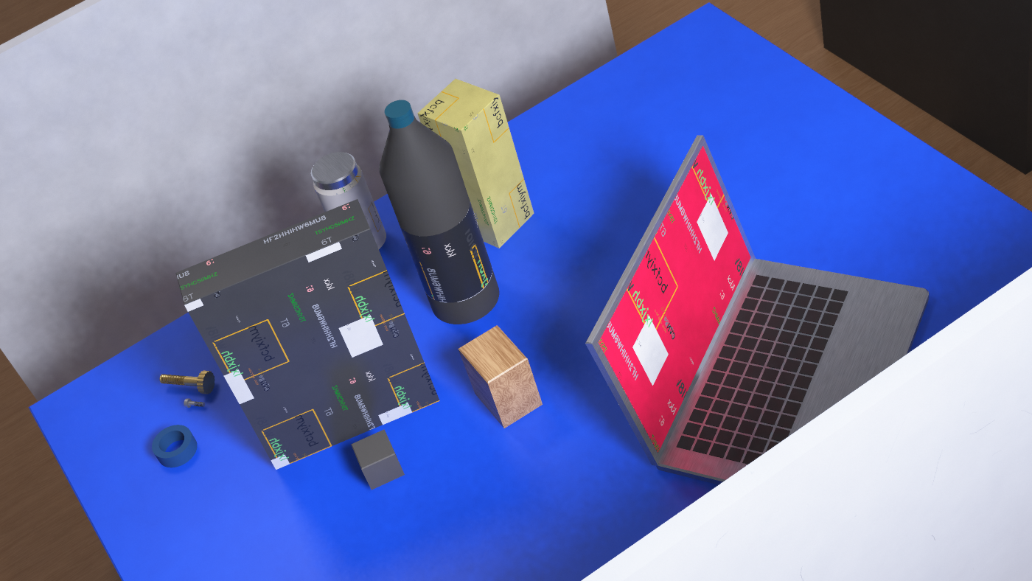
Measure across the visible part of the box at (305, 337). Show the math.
Physical size: about 20.6 cm
Endpoints: (222, 372), (399, 300)
Size in pixels = sqrt((399 - 222)^2 + (372 - 300)^2) = 191 px
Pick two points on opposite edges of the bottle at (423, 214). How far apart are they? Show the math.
Physical size: about 8.6 cm
Endpoints: (398, 223), (469, 199)
Size in pixels = sqrt((469 - 398)^2 + (223 - 199)^2) = 75 px
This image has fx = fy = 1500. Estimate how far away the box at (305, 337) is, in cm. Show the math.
Depth = focal length * physical size / size in pixels = 1500 * 20.6 / 191 = 161.8 cm
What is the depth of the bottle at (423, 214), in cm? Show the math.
Depth = focal length * physical size / size in pixels = 1500 * 8.6 / 75 = 172.0 cm
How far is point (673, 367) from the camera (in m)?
1.64
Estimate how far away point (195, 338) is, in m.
1.94
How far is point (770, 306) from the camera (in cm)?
174.0
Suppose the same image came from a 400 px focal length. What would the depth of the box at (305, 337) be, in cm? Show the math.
Depth = focal length * physical size / size in pixels = 400 * 20.6 / 191 = 43.1 cm
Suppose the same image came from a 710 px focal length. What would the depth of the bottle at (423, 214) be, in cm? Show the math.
Depth = focal length * physical size / size in pixels = 710 * 8.6 / 75 = 81.4 cm
